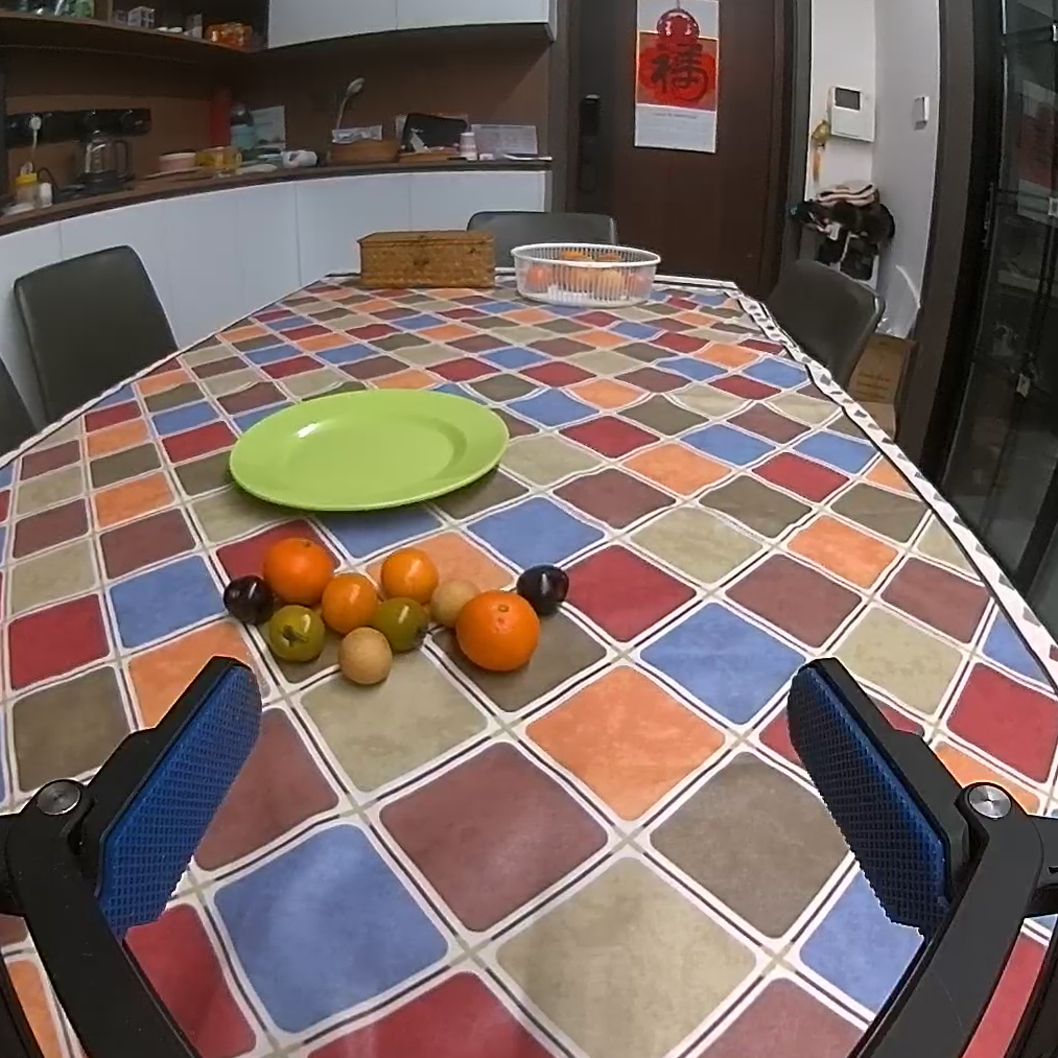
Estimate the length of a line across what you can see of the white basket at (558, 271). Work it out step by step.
True span ≈ 23.5 cm
Edge pixels: (515, 274), (654, 274)
Apparent span = 654 − 515 = 139 px
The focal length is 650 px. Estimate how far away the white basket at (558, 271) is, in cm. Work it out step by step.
Depth = focal length × true span / apparent span = 650 × 23.5 / 139 = 109.9 cm
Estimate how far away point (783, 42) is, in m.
2.013
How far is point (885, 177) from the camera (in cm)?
195.2
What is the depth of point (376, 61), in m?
2.072
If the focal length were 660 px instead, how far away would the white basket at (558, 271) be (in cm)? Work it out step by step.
Depth = focal length × true span / apparent span = 660 × 23.5 / 139 = 111.6 cm
